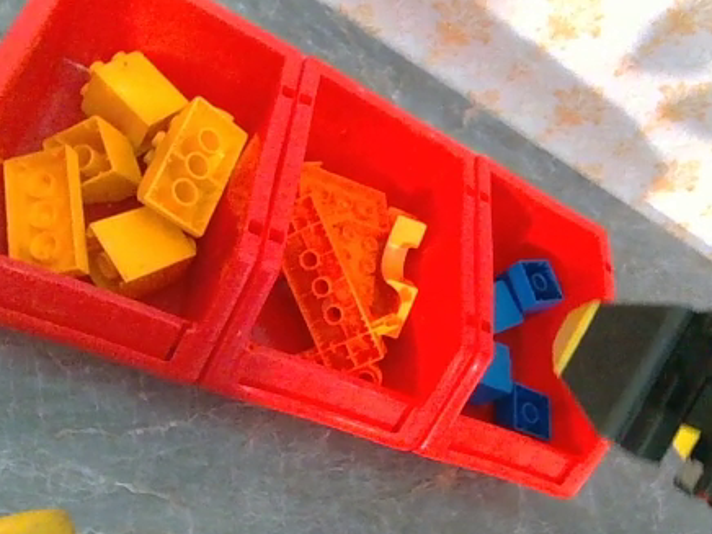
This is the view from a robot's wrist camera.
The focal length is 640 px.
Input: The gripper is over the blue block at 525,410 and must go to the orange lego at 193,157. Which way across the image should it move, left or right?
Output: left
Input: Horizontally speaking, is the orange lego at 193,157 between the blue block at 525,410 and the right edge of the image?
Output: no
